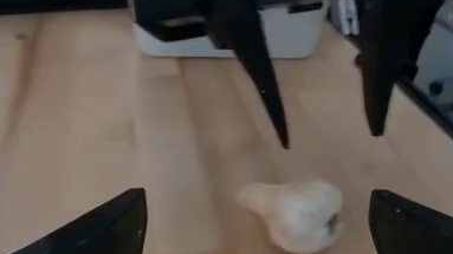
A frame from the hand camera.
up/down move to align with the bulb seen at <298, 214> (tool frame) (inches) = down by 2.0
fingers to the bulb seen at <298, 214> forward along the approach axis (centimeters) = 8.2
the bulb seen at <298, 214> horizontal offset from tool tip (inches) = right by 1.0
